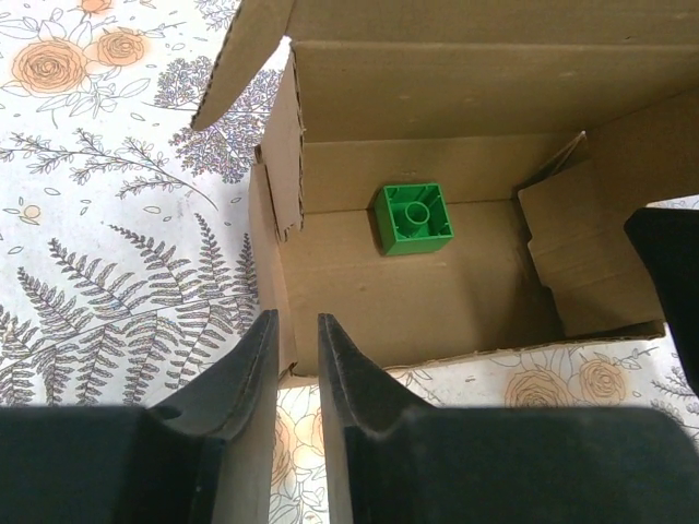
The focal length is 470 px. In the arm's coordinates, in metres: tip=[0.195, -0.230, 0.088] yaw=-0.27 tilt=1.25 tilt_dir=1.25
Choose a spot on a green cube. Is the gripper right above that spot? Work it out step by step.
Green cube: at (410, 207)
Where the gripper would land: (276, 368)
Offset right in the image ≈ 0.067 m
Offset up in the image ≈ 0.082 m
Image right, in the arm's axes = (cos(yaw), sin(yaw)) = (cos(-0.27), sin(-0.27)) = (0.964, -0.267)
Image up, in the arm's axes = (-sin(yaw), cos(yaw)) = (0.267, 0.964)
Move = offset right * image right + offset up * image up = 0.067 * (0.964, -0.267) + 0.082 * (0.267, 0.964) = (0.086, 0.061) m
Target = tip + move = (0.195, -0.230) + (0.086, 0.061) = (0.281, -0.169) m
Length of the move = sqrt(0.086^2 + 0.061^2) = 0.105 m
Lined up (within 0.02 m)? 0.105 >= 0.02, so no
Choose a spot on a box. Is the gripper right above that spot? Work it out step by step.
Box: at (573, 108)
Where the gripper would land: (276, 368)
Offset right in the image ≈ 0.114 m
Offset up in the image ≈ 0.096 m
Image right, in the arm's axes = (cos(yaw), sin(yaw)) = (cos(-0.27), sin(-0.27)) = (0.964, -0.267)
Image up, in the arm's axes = (-sin(yaw), cos(yaw)) = (0.267, 0.964)
Move = offset right * image right + offset up * image up = 0.114 * (0.964, -0.267) + 0.096 * (0.267, 0.964) = (0.136, 0.062) m
Target = tip + move = (0.195, -0.230) + (0.136, 0.062) = (0.331, -0.168) m
Length of the move = sqrt(0.136^2 + 0.062^2) = 0.149 m
Lined up (within 0.02 m)? 0.149 >= 0.02, so no
